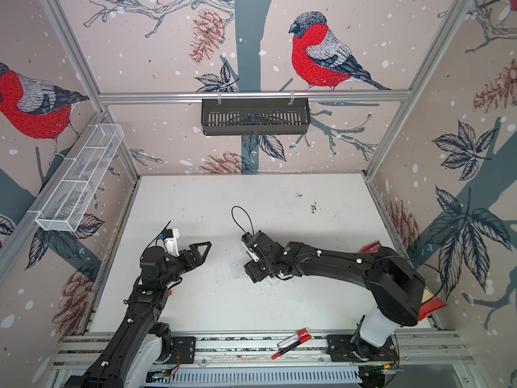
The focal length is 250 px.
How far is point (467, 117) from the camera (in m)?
0.718
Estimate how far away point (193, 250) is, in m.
0.736
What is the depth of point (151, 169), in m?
1.286
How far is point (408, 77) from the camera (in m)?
0.921
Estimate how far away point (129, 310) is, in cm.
57.0
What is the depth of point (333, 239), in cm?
100.7
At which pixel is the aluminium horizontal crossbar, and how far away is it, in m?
(103, 98), 0.964 m
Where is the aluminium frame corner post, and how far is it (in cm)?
(60, 21), 76.0 cm
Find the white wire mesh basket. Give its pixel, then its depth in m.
(67, 205), 0.729 m
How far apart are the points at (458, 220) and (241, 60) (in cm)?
88.1
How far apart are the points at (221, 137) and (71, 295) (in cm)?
84.2
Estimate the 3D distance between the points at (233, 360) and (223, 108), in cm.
86.4
